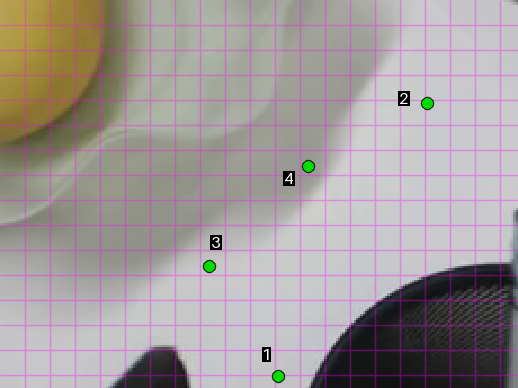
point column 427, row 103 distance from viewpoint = 30.2cm
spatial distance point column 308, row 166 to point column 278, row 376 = 7.1cm
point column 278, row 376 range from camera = 26.3cm
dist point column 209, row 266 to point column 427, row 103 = 9.3cm
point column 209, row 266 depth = 28.4cm
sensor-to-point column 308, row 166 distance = 29.4cm
